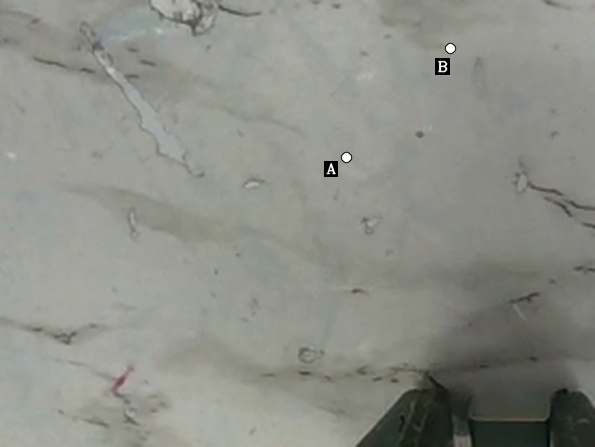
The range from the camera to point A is 0.129m.
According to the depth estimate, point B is 0.117m from the camera.
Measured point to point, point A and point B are 0.021m apart.
